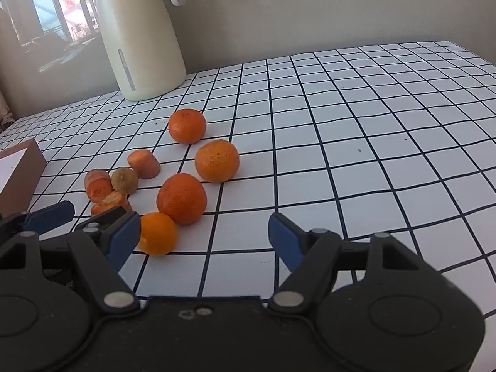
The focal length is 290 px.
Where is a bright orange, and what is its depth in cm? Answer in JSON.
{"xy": [156, 234], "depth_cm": 18.7}
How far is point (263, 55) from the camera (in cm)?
56.0
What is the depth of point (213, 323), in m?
0.050
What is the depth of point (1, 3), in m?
0.576
